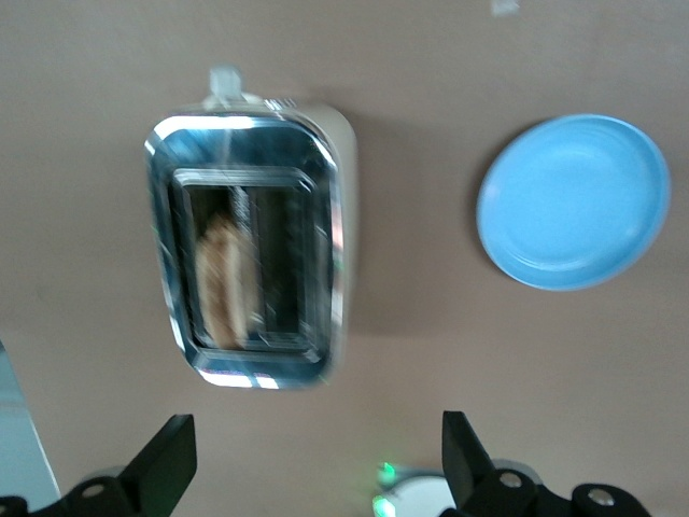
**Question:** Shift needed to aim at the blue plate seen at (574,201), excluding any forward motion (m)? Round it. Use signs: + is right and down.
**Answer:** [0.27, -0.10]

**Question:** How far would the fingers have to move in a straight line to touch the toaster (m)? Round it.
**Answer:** 0.19

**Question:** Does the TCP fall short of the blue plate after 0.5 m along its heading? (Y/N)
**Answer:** N

